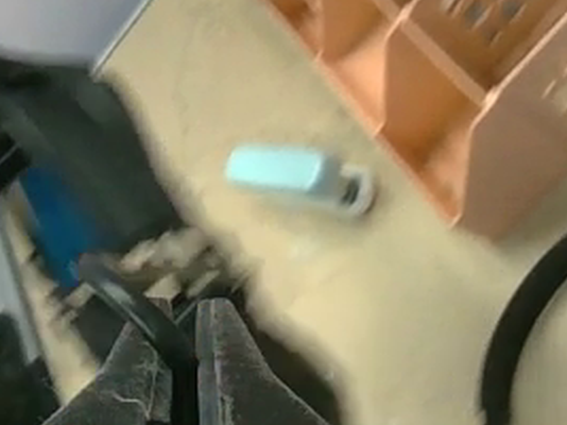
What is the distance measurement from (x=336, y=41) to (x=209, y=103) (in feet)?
0.541

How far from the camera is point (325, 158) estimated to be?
557mm

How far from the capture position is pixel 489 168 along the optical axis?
472 mm

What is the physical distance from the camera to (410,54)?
0.511m

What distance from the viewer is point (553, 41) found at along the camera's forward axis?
0.433 m

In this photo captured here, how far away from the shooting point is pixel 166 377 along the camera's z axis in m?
0.105

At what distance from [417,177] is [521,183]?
61 mm

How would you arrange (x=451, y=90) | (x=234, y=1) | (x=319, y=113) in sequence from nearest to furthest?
(x=451, y=90) → (x=319, y=113) → (x=234, y=1)

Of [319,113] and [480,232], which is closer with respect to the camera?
[480,232]

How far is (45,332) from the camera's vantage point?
0.785m

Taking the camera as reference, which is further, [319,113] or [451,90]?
[319,113]

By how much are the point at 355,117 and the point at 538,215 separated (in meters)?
0.154

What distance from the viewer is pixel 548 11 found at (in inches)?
21.09

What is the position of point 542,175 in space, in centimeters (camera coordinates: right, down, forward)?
(13.4, -1.9, 49.8)

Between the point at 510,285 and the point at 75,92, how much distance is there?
0.874 ft

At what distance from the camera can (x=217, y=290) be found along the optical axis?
0.324 meters

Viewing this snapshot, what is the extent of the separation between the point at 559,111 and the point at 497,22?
0.081 m

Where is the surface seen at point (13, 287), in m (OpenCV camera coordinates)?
(-0.250, 0.070, 0.832)

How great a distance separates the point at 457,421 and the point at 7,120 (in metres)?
0.293

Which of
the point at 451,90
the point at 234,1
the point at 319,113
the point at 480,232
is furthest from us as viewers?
the point at 234,1

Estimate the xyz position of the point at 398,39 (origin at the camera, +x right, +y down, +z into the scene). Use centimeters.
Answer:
(6.0, -9.2, 50.1)

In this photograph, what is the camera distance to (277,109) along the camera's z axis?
67.2cm

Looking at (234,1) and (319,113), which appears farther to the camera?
(234,1)
